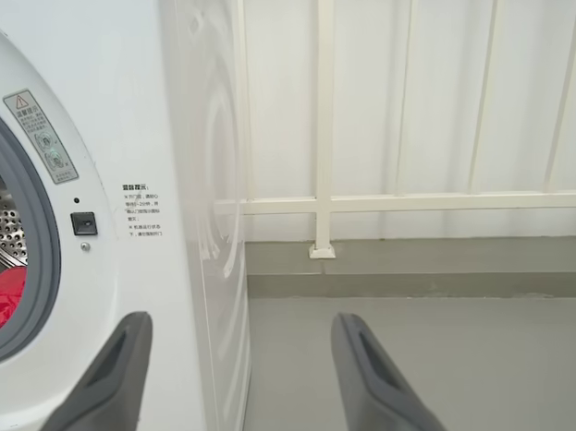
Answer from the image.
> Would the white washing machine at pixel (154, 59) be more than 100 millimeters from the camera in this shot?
Yes
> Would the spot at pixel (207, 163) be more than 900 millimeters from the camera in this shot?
No
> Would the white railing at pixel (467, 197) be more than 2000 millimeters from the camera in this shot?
No
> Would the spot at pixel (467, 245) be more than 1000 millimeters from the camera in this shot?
Yes
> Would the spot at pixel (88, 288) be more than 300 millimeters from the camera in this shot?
Yes
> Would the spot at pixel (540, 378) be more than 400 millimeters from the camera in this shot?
Yes
